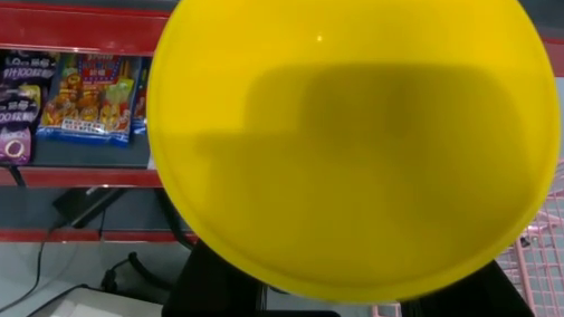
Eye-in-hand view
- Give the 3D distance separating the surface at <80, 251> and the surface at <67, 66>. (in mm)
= 603
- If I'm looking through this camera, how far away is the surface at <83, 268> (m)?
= 1.096
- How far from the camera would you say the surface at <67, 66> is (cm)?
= 72.9
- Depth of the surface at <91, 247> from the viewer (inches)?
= 43.5
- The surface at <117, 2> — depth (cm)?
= 31.7
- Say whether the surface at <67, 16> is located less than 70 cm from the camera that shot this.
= Yes
